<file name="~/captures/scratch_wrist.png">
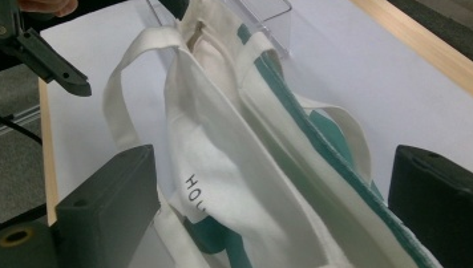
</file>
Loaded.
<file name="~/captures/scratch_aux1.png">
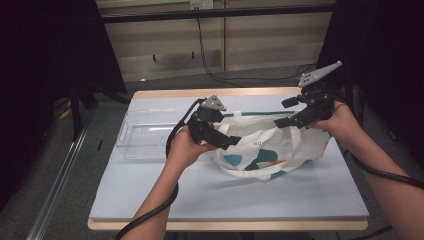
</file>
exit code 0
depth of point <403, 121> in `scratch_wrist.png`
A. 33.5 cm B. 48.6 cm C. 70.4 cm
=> A.
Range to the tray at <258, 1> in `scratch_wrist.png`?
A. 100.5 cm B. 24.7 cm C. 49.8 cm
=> C.
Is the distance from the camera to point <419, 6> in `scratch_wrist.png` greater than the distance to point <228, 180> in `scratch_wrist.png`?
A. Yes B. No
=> A.
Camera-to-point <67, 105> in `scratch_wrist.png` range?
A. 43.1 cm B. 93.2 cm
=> A.
